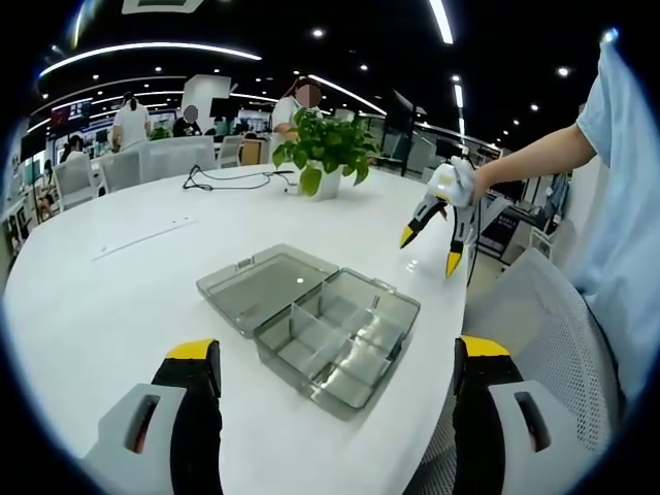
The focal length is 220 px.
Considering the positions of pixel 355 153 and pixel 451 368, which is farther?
pixel 355 153

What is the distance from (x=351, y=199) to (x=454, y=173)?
1.706 feet

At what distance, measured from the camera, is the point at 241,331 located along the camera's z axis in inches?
7.14

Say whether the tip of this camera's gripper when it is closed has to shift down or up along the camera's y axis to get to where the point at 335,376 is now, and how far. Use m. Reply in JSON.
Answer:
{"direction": "down", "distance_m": 0.074}

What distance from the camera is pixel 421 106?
4.206 metres

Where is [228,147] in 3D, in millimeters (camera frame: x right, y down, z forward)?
(-1396, -1281, 2389)

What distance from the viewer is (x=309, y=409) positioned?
0.509ft

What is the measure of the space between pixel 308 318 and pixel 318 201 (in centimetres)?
53.5

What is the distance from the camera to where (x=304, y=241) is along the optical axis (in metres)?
0.436

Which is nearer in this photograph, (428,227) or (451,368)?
(451,368)

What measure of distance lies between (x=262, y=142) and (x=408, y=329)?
453.4 centimetres

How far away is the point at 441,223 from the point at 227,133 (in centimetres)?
377.4

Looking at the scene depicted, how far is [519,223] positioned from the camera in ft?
6.799

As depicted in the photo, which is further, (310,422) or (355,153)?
(355,153)

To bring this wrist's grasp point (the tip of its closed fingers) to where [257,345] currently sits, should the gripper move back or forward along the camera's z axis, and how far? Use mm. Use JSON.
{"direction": "forward", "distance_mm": 55}

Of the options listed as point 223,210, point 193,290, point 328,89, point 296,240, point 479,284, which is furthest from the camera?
point 328,89

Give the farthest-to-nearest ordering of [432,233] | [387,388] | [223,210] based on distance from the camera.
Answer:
[432,233] → [223,210] → [387,388]

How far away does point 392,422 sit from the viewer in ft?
0.492

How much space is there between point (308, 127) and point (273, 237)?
417 millimetres

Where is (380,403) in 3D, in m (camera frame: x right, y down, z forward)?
(0.044, 0.154, 0.169)

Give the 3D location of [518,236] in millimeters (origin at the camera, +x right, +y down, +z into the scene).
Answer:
(2422, -124, 2125)

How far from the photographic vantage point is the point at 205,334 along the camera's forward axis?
200mm

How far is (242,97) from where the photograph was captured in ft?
13.797

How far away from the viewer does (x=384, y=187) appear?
3.750 feet

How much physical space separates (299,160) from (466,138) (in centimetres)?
568.7

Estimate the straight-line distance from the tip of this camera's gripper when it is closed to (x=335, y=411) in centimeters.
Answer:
10.2

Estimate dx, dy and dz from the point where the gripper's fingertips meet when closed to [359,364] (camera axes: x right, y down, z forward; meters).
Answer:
(0.023, 0.070, 0.094)
